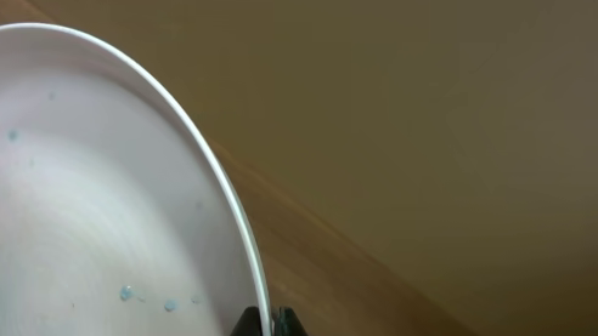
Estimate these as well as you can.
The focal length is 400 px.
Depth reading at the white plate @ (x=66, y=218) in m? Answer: 0.124m
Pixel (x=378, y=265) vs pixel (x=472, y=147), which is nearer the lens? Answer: Pixel (x=472, y=147)
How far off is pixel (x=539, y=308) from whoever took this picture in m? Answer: 0.703m
